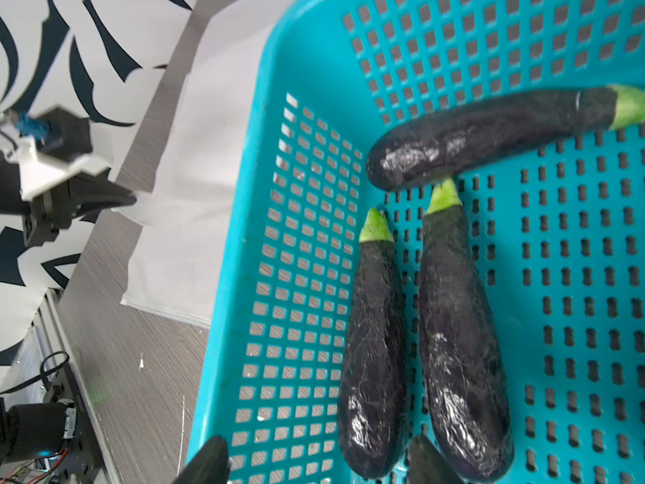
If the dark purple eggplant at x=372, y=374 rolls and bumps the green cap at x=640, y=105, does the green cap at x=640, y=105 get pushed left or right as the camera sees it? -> right
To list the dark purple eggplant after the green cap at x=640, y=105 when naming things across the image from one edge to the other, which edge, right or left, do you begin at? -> right
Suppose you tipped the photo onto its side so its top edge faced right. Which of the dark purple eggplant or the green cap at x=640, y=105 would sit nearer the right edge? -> the green cap
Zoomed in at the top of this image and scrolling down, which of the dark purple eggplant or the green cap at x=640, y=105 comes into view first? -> the green cap
